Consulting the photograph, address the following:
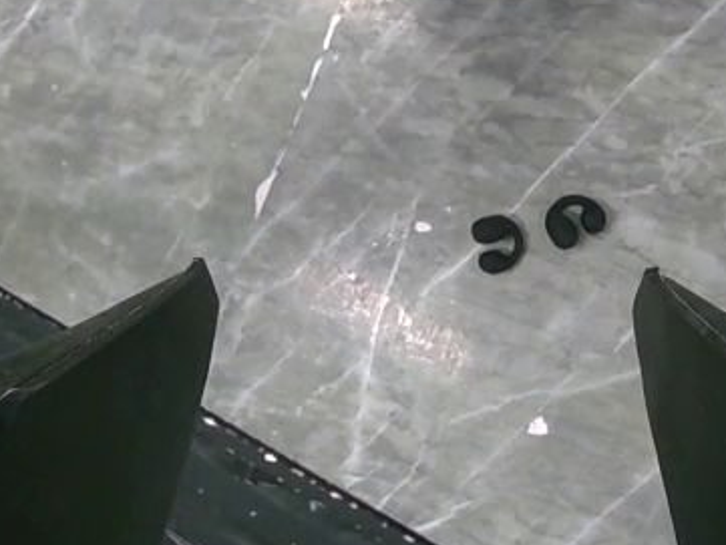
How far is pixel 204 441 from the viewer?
42.7 centimetres

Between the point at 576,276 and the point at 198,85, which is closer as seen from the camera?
the point at 576,276

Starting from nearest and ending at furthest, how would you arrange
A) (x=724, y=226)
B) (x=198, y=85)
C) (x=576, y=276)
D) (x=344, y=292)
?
(x=724, y=226)
(x=576, y=276)
(x=344, y=292)
(x=198, y=85)

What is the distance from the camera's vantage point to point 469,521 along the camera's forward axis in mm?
377

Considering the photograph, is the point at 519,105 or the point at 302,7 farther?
the point at 302,7

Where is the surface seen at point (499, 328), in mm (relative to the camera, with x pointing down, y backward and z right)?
(26, -367, 64)

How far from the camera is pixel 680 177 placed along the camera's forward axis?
33.4 cm

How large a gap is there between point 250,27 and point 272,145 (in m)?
0.064

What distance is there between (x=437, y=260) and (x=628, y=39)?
0.135 meters

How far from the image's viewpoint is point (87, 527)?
0.107 metres

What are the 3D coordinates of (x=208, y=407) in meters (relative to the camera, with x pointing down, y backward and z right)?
(0.068, -0.428, -0.079)

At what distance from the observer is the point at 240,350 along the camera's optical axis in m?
0.419

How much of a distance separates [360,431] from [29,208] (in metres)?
0.232

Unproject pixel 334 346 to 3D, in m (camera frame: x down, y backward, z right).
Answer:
(0.036, -0.399, -0.013)

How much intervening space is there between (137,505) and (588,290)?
26.6cm

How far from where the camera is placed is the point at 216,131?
16.58 inches

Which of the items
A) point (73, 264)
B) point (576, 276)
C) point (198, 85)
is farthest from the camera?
point (73, 264)

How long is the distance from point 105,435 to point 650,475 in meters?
0.291

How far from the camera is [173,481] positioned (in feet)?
0.450

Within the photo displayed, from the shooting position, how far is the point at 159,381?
0.129 m

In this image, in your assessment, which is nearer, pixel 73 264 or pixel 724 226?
pixel 724 226

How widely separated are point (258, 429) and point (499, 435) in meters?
0.125

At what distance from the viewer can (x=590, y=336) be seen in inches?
13.85
